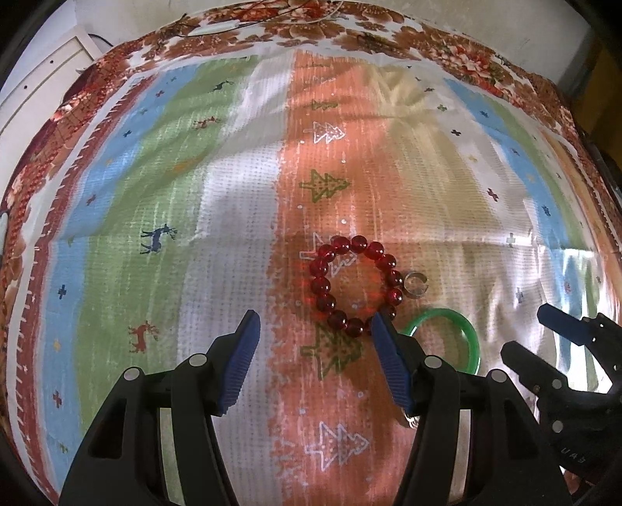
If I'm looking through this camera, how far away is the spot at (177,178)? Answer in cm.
19.1 centimeters
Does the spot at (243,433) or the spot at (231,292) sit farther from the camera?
The spot at (231,292)
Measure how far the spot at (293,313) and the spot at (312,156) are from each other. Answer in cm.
14.5 centimeters
